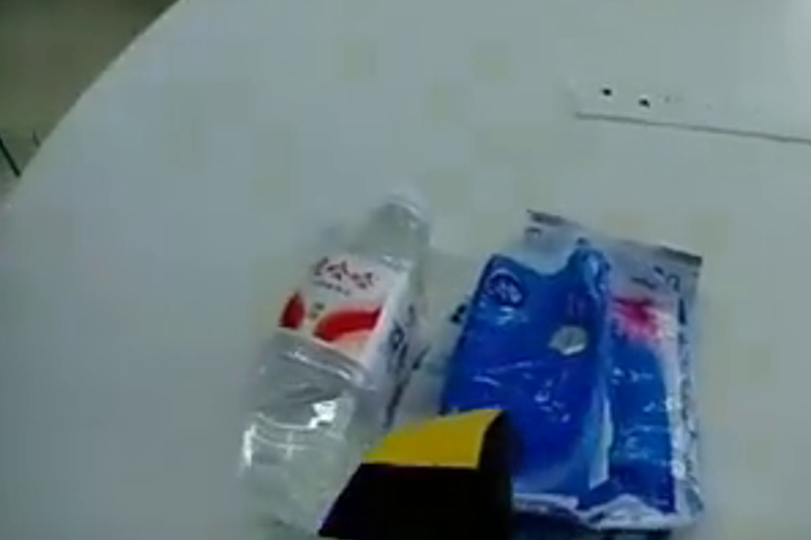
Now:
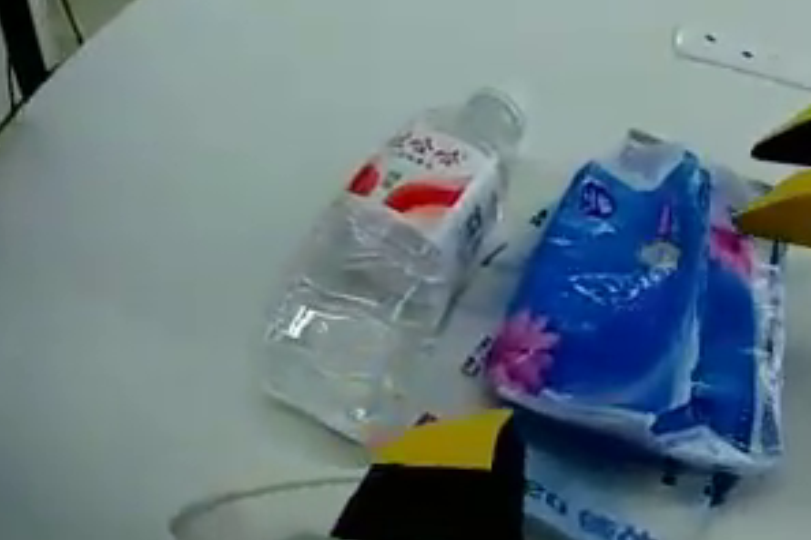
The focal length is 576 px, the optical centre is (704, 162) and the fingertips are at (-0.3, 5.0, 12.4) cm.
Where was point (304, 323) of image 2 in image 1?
[262, 451]
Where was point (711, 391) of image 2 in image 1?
[632, 459]
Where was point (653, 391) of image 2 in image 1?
[574, 473]
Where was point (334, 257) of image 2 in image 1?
[279, 391]
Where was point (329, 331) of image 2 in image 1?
[292, 457]
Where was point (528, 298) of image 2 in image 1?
[456, 396]
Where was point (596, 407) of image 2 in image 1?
[525, 494]
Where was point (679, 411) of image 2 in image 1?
[602, 487]
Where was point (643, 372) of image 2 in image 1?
[564, 455]
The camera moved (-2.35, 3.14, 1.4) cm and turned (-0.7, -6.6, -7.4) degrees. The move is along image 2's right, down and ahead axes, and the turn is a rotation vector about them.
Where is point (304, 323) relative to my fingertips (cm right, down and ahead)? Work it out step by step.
In image 1: (262, 451)
Lens distortion: too large to triangulate
Depth ≈ 16.5 cm
Right of the camera ≈ -14.4 cm
Down from the camera ≈ 5.8 cm
From the fingertips = (right, down, depth) - fingertips = (-14.4, 5.8, 16.5) - (-0.3, 5.0, 12.4) = (-14.1, 0.8, 4.1) cm
Between the fingers? no
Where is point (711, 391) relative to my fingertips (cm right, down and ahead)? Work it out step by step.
In image 1: (632, 459)
Lens distortion: too large to triangulate
Depth ≈ 20.3 cm
Right of the camera ≈ 0.3 cm
Down from the camera ≈ 8.6 cm
From the fingertips = (right, down, depth) - fingertips = (0.3, 8.6, 20.3) - (-0.3, 5.0, 12.4) = (0.6, 3.6, 7.9) cm
Between the fingers? no
